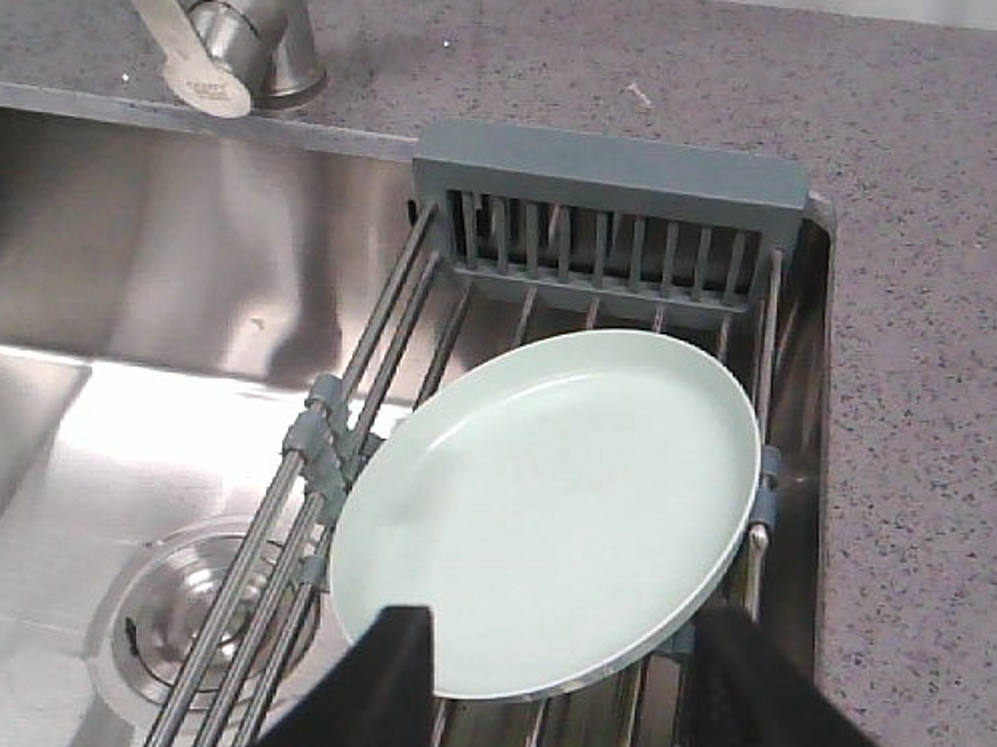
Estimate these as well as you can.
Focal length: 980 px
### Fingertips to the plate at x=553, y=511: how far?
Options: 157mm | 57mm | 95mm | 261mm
261mm

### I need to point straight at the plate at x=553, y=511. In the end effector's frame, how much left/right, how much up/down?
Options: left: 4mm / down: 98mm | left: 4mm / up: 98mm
left: 4mm / down: 98mm

